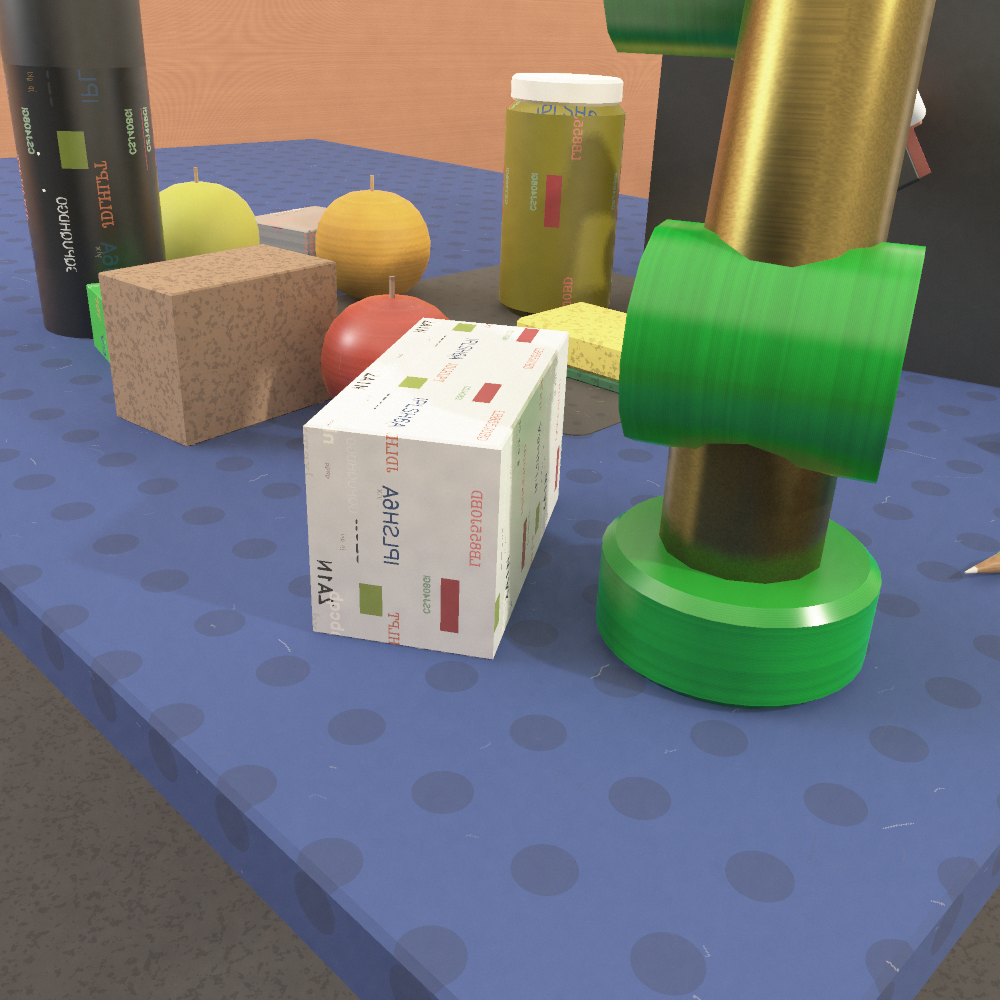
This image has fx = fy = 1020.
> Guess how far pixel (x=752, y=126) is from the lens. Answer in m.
roughly 0.277 m
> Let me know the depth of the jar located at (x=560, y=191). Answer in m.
roughly 0.640 m
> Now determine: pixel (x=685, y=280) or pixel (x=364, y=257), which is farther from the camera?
pixel (x=364, y=257)
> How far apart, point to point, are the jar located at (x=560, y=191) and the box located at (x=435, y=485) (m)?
roughly 0.391 m
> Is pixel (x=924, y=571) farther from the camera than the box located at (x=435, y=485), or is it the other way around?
pixel (x=924, y=571)
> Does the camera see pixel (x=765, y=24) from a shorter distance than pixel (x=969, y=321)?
yes
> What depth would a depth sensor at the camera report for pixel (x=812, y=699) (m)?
roughly 0.305 m
